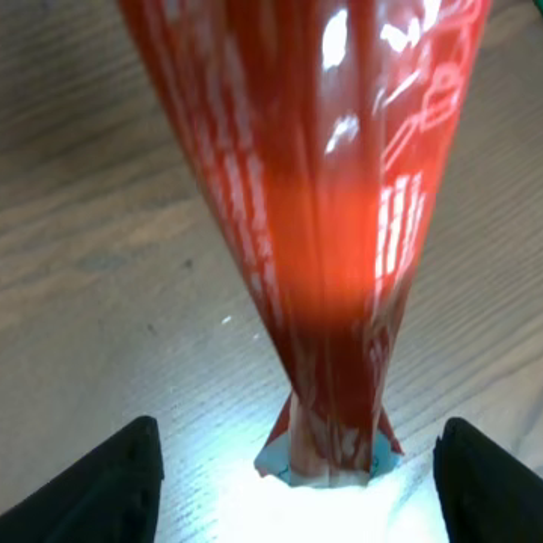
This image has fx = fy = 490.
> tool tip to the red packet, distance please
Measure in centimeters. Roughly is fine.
7
